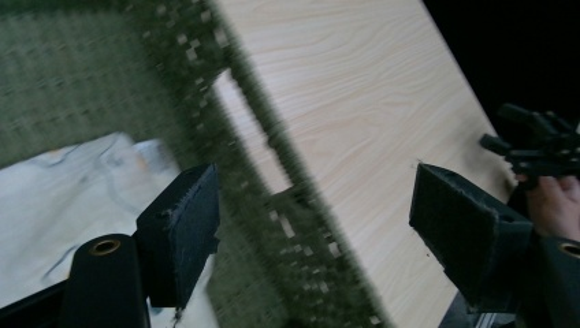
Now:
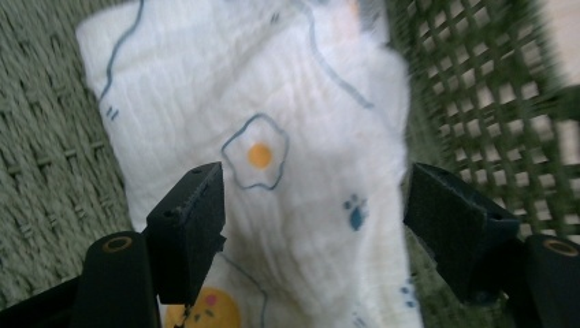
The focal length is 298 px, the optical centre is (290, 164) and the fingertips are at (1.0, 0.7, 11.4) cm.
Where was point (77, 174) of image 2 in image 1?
out of view
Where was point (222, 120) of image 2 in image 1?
[43, 255]
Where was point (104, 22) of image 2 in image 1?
out of view
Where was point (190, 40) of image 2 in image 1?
[15, 198]
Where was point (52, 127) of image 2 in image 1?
out of view
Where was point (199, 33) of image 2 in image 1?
[22, 193]
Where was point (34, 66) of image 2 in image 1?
out of view
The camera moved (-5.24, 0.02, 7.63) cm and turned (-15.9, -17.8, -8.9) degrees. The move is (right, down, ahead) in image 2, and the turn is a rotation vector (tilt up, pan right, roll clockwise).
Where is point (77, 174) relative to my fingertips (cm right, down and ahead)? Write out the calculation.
In image 1: out of view, so can't triangulate
Depth by eye ≈ 12.4 cm
Right of the camera = (x - centre x) × depth / focal length = (77 - 290) × 12.4 / 298 = -8.9 cm
Down from the camera = (y - centre y) × depth / focal length = (174 - 164) × 12.4 / 298 = 0.4 cm
From the fingertips = (right, down, depth) - fingertips = (-8.9, 0.4, 12.4) - (1.0, 0.7, 11.4) = (-9.9, -0.3, 1.0) cm
If I closed now, would that point be between the fingertips? no
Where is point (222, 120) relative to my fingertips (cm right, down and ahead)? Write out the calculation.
In image 1: (43, 255)
Lens distortion: small
Corrected for the turn = (43, 255) rotated by (15.9, 17.8, 8.9) degrees = (172, 136)
Parallax in x = 172 - 222 = -50 px
Pixels from centre = 172 - 290 = -118 px
Depth = (focal length × move right - pixels from centre × move ahead) / parallax = (298 × (-5.24) - (-118) × 7.63) / (-50) = (-1561.52 - (-900.34)) / (-50) = -661.18 / (-50) = 13.2 cm
Right of the camera = (x - centre x) × depth / focal length = (222 - 290) × 13.2 / 298 = -3.0 cm
Down from the camera = (y - centre y) × depth / focal length = (120 - 164) × 13.2 / 298 = -1.9 cm
From the fingertips = (right, down, depth) - fingertips = (-3.0, -1.9, 13.2) - (1.0, 0.7, 11.4) = (-4.0, -2.6, 1.8) cm
If I closed now, would that point be between the fingertips? no
